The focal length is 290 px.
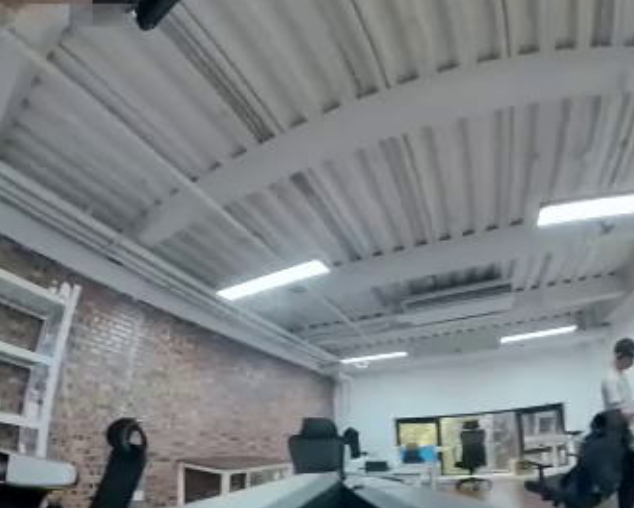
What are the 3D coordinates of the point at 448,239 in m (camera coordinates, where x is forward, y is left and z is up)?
(2.801, -1.309, 0.183)

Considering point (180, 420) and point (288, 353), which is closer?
point (180, 420)

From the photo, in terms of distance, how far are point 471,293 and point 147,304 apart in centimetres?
367.4

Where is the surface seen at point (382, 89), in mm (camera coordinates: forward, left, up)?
(1712, -375, 1018)

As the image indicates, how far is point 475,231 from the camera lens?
8.851 feet

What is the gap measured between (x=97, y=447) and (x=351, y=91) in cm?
334.2

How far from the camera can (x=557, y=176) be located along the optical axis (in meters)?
1.99

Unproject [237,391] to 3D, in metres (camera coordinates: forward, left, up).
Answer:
(3.534, 1.095, -1.793)

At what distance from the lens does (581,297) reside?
3.09 meters

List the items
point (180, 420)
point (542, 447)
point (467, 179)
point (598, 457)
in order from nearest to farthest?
1. point (598, 457)
2. point (467, 179)
3. point (180, 420)
4. point (542, 447)

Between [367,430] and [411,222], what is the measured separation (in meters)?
4.13

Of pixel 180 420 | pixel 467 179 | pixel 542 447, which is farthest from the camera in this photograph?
pixel 542 447

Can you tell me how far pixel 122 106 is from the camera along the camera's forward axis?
177.7 centimetres

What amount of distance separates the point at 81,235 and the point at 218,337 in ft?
6.64

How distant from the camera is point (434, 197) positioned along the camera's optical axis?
7.868 ft

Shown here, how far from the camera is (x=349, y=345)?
4980 millimetres

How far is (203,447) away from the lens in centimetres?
275.4

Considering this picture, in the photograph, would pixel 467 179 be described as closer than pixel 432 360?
Yes

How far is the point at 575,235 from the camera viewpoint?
2.19 metres

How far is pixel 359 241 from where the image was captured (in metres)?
2.96

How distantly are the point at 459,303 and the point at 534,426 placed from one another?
321.3cm

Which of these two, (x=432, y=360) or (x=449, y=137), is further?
(x=432, y=360)

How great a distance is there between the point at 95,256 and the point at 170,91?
1.73 meters
